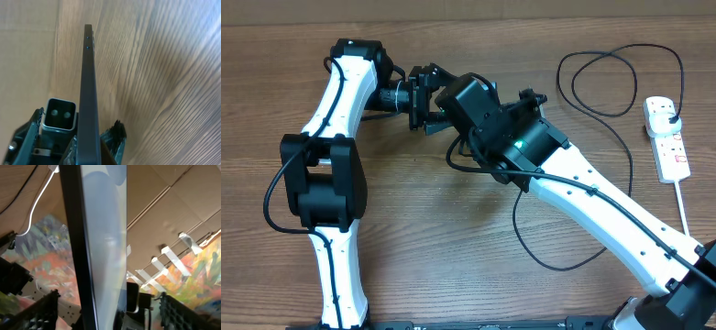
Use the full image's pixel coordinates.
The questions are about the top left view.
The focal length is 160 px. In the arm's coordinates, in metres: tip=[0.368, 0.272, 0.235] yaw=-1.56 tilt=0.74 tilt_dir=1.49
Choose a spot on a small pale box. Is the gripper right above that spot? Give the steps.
Small pale box: pixel (59, 115)
Spot straight below the gripper: (193, 70)
Offset right in the picture ≈ -0.106 m
Offset up in the picture ≈ -0.045 m
Picture right, in the arm's axes = (cos(yaw), sin(yaw)) = (cos(-1.56), sin(-1.56)) = (0.011, -1.000)
Picture up, in the arm's axes = (-sin(yaw), cos(yaw)) = (1.000, 0.011)
Move = offset right × picture right + offset up × picture up = -0.106 × (0.011, -1.000) + (-0.045) × (1.000, 0.011) = (-0.046, 0.106) m
Goal = tip + move = (0.368, 0.272) + (-0.046, 0.106) = (0.322, 0.378) m
Distance to move = √((-0.046)² + 0.106²) = 0.116 m
Lined up (within 0.02 m)? 0.116 ≥ 0.02, so no
